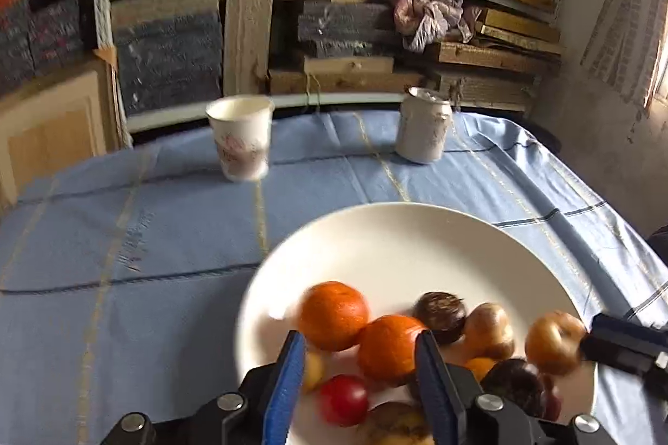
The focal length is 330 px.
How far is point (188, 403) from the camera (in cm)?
18.2
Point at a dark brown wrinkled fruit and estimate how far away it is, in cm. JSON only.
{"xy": [512, 378], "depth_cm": 15.2}
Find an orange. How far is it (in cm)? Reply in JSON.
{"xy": [335, 312], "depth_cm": 19.0}
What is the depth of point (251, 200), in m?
0.332
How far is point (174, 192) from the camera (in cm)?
33.0
